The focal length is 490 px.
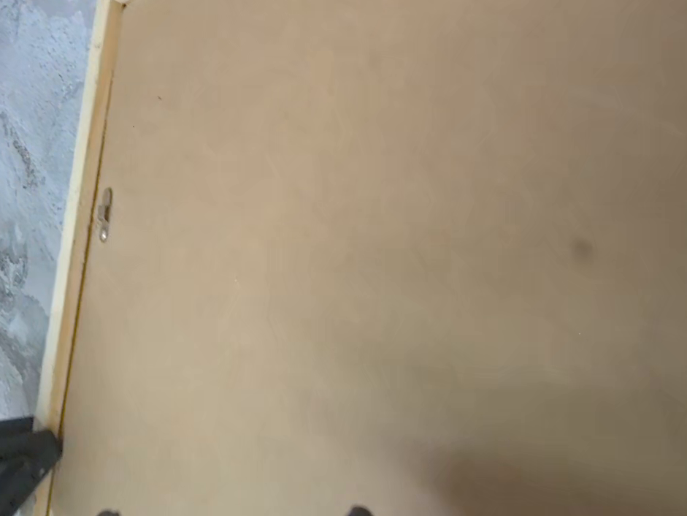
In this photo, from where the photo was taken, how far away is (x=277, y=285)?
0.143m

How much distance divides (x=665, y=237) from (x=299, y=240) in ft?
0.259

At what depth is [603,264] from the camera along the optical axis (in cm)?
9.9

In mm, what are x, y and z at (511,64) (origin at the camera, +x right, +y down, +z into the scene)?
(33, -38, 112)

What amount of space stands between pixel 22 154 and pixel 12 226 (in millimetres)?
50

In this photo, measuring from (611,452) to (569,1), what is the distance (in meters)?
0.078

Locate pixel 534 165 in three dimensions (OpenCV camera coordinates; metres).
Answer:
(0.035, -0.017, 0.108)

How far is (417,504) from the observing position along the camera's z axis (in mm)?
113

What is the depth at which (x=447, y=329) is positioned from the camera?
11.3 centimetres

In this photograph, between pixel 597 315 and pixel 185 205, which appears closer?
pixel 597 315

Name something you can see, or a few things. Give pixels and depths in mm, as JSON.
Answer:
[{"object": "backing board", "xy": [474, 209], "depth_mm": 113}]

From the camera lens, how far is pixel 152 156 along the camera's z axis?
19.2 centimetres

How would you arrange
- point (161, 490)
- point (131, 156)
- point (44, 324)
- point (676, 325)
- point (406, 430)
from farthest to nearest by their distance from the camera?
1. point (44, 324)
2. point (131, 156)
3. point (161, 490)
4. point (406, 430)
5. point (676, 325)

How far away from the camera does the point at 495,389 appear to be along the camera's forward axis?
106 mm

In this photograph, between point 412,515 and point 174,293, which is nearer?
point 412,515

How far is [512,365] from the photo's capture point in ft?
0.344

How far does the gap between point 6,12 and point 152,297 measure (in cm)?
36.1

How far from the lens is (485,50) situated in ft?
0.379
